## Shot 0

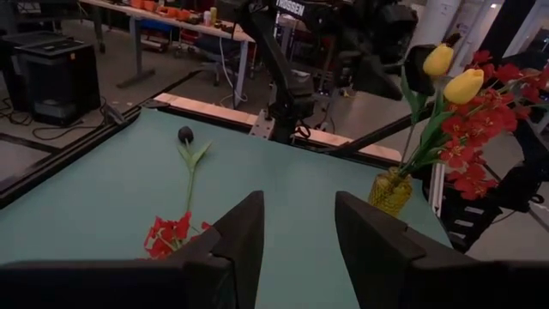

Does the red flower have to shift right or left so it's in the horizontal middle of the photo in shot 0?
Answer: right
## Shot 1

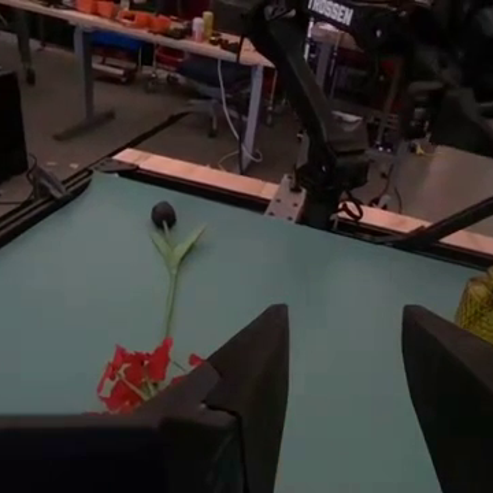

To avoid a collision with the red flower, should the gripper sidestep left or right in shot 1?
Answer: right
